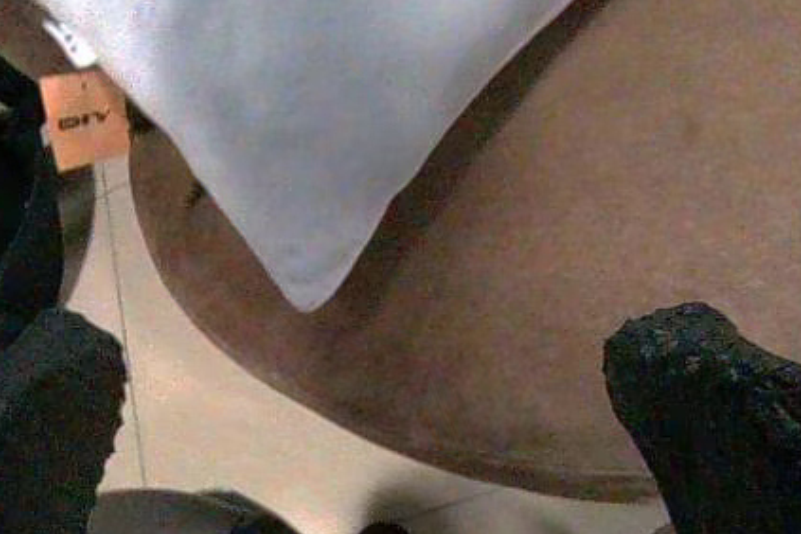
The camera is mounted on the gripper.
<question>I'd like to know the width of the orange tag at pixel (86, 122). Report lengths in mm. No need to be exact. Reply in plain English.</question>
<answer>For the orange tag at pixel (86, 122), the width is 44 mm.</answer>
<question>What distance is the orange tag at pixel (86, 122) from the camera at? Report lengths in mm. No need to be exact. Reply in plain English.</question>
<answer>The orange tag at pixel (86, 122) is at a depth of 409 mm.</answer>
